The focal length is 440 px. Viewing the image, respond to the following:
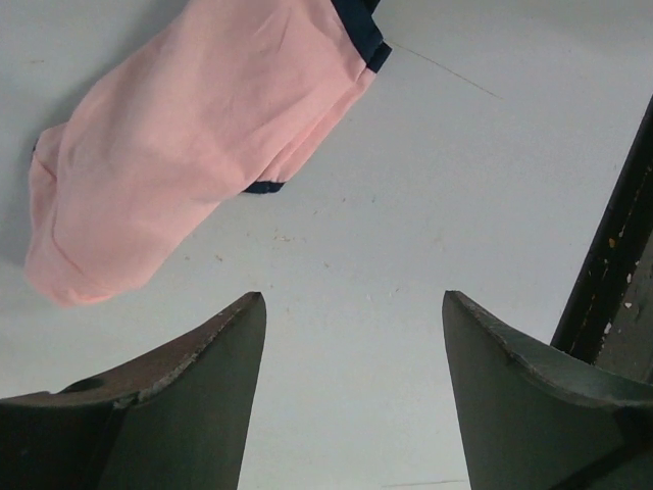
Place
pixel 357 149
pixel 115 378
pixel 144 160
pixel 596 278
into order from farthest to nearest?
pixel 596 278 → pixel 357 149 → pixel 144 160 → pixel 115 378

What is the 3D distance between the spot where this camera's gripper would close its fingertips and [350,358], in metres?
0.134

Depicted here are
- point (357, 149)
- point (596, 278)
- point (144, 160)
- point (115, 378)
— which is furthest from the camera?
point (596, 278)

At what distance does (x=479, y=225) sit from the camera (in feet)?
0.882

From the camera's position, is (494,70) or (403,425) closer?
(494,70)

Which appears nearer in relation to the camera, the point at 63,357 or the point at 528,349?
the point at 528,349

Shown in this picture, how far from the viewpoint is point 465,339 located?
115mm

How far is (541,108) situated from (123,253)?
0.835 ft

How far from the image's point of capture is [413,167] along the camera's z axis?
0.860ft

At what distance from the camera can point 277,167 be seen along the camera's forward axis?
0.243 metres

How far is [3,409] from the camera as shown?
4.6cm

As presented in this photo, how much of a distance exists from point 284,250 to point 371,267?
0.177 ft

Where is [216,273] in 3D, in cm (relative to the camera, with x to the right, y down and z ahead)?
(-6.3, 1.6, 26.1)

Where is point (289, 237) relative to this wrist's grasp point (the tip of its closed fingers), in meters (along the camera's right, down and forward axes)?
(-0.030, -0.024, 0.113)

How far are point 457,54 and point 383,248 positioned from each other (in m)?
0.124

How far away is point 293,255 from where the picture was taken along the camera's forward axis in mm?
263

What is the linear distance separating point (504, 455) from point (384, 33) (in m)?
0.235

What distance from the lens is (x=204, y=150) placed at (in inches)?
8.83

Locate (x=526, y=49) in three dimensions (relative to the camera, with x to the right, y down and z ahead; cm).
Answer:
(12.3, -12.0, 25.9)

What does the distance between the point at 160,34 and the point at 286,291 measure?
15.6 centimetres

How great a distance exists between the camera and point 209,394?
9.6 centimetres

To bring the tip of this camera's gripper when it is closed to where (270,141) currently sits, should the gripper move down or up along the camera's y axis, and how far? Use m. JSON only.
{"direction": "up", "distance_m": 0.073}

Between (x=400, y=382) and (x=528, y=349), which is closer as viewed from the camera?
(x=528, y=349)

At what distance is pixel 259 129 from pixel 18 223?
143mm

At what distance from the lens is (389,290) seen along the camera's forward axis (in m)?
0.270

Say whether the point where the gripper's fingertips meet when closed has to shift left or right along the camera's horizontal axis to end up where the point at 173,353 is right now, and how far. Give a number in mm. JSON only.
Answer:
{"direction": "left", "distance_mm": 41}

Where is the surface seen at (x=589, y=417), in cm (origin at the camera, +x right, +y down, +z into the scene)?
(3.3, 2.2, 5.3)
